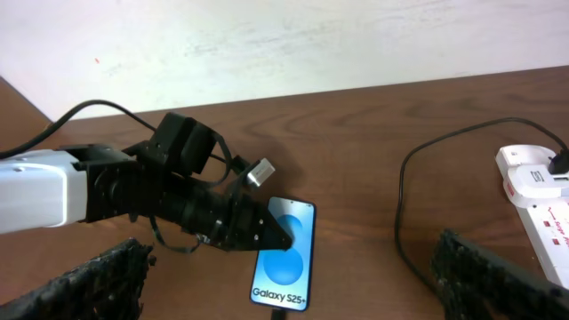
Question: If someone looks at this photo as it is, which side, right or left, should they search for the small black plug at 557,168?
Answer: right

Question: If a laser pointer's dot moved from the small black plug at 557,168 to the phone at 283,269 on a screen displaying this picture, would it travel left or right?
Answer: left

